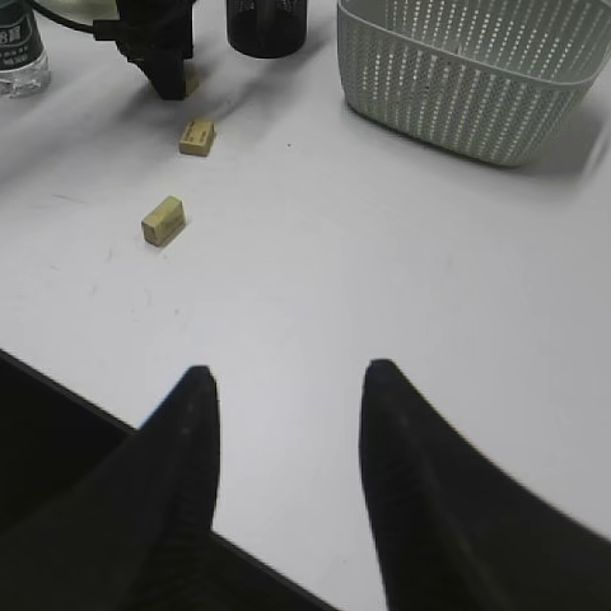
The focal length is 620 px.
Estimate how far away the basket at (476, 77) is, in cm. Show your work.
True span ≈ 19.1 cm
Opposite edges: (343, 82), (592, 82)
Span in the image = 592 - 343 = 249 px
Depth = focal length * true span / span in the image = 620 * 19.1 / 249 = 47.6 cm
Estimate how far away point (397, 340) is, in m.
0.401
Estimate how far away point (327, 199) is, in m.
0.480
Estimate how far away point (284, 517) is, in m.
0.332
